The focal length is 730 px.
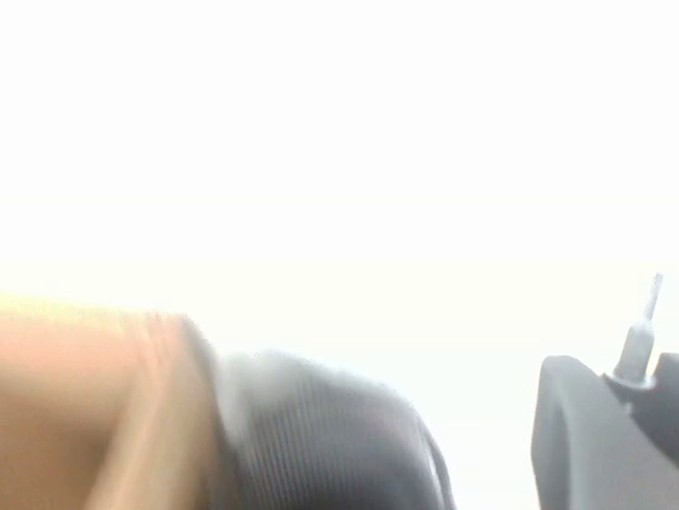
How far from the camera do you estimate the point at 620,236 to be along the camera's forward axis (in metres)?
0.473

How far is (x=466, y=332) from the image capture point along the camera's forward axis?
430 millimetres

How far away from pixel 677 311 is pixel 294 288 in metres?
0.229

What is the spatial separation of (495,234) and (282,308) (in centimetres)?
14.9

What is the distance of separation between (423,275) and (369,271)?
0.111ft

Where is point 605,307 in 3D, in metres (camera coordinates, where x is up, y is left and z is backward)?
(-0.031, -0.159, -0.439)

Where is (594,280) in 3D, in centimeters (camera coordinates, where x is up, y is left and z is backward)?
(-1.6, -15.7, -45.2)

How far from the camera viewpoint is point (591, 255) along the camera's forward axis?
465mm

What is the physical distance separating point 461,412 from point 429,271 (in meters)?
0.103

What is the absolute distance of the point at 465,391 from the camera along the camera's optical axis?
40.1 centimetres

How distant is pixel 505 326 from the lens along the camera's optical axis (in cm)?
43.1

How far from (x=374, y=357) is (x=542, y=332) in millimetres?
100

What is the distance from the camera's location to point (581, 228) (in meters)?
0.478

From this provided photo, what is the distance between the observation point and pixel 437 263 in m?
0.468

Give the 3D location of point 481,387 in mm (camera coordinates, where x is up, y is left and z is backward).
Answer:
(-73, -78, -403)

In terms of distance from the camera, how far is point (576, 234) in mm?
476

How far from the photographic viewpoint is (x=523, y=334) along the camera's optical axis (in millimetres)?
427
